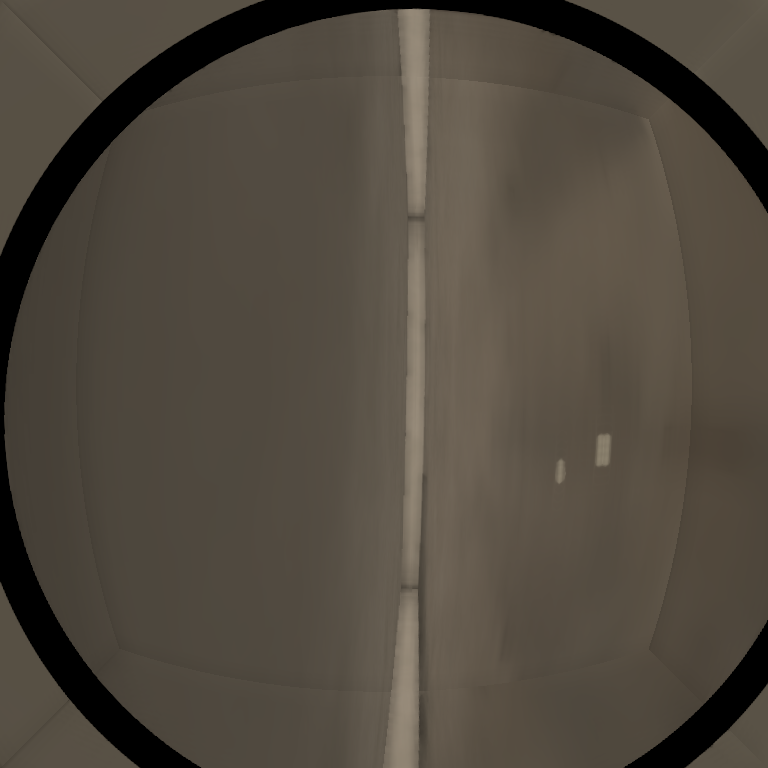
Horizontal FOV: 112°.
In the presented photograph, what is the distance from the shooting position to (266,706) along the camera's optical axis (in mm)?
101

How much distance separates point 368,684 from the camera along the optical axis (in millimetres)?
430

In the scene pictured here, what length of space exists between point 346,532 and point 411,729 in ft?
4.683

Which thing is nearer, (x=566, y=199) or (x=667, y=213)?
(x=667, y=213)

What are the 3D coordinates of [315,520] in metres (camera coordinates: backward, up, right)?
(-0.186, -0.068, -0.034)

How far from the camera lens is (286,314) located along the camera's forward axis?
14.1 cm

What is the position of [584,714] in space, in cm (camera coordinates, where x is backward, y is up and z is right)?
(-9.8, -12.7, 7.7)

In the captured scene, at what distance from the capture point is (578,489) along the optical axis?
0.147 metres

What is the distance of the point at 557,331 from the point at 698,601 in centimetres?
14.1

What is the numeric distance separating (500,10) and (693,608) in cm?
11.3

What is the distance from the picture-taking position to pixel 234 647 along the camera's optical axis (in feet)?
0.285

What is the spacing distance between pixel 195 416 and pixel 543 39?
23.7cm

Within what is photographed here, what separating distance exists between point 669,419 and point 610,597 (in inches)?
2.63

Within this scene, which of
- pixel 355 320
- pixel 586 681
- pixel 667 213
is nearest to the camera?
pixel 667 213

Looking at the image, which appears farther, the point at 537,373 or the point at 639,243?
the point at 537,373

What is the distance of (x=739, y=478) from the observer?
0.057 meters

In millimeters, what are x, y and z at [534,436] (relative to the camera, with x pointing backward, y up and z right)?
(-215, -30, 87)

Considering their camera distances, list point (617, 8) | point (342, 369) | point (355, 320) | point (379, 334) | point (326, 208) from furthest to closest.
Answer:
point (379, 334) > point (355, 320) > point (342, 369) > point (326, 208) > point (617, 8)

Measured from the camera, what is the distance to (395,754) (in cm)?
92.5

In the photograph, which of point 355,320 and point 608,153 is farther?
point 355,320

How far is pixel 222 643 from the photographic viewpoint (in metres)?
0.081

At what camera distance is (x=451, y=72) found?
0.548 meters

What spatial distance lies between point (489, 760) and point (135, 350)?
350mm
